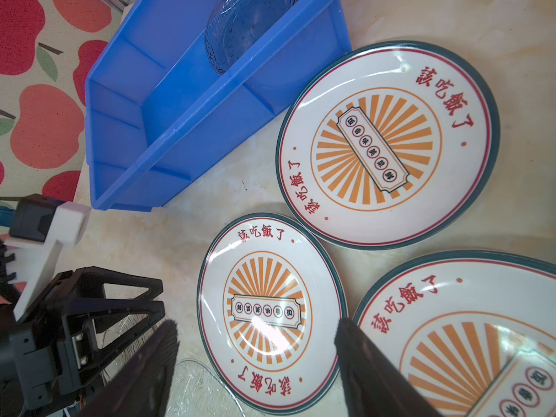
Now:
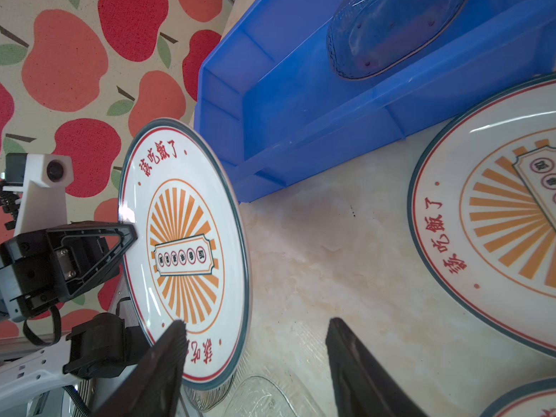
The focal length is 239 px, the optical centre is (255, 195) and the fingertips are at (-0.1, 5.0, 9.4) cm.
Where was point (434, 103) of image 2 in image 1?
[286, 83]
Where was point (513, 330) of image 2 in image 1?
[351, 242]
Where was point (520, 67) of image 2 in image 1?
[332, 50]
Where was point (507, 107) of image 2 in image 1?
[327, 81]
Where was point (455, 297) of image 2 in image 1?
[315, 231]
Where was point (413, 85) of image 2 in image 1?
[256, 64]
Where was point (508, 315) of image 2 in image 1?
[346, 233]
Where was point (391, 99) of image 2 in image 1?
[244, 77]
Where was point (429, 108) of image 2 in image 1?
[284, 87]
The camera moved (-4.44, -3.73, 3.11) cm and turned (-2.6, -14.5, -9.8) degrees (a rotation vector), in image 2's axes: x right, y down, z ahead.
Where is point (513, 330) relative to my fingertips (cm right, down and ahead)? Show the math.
Match in image 1: (351, 242)
Lens distortion: small
With the camera's turn undone = (351, 242) rotated by (2.6, 14.5, 9.8) degrees = (419, 260)
Parallax in x = 419 - 513 = -94 px
Pixels from centre = 419 - 255 = 164 px
Depth = (focal length * move right - pixels from centre * move ahead) / parallax = (239 * (-4.44) - 164 * 3.11) / (-94) = (-1061.16 - 510.04) / (-94) = -1571.2 / (-94) = 16.7 cm
Right of the camera ≈ 18.1 cm
Down from the camera ≈ 8.9 cm
Offset = (right, down, depth) - fingertips = (18.1, 8.9, 16.7) - (-0.1, 5.0, 9.4) = (18.2, 3.9, 7.3) cm
Between the fingers? no
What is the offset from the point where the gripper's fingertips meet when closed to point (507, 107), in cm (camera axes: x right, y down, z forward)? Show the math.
Match in image 1: (327, 81)
Lens distortion: small
With the camera's turn undone = (327, 81) rotated by (2.6, 14.5, 9.8) degrees = (426, 73)
Parallax in x = 426 - 507 = -81 px
Pixels from centre = 426 - 255 = 171 px
Depth = (focal length * move right - pixels from centre * move ahead) / parallax = (239 * (-4.44) - 171 * 3.11) / (-81) = (-1061.16 - 531.81) / (-81) = -1592.97 / (-81) = 19.7 cm
Right of the camera ≈ 20.8 cm
Down from the camera ≈ -6.8 cm
Offset = (right, down, depth) - fingertips = (20.8, -6.8, 19.7) - (-0.1, 5.0, 9.4) = (20.9, -11.8, 10.3) cm
Between the fingers? no
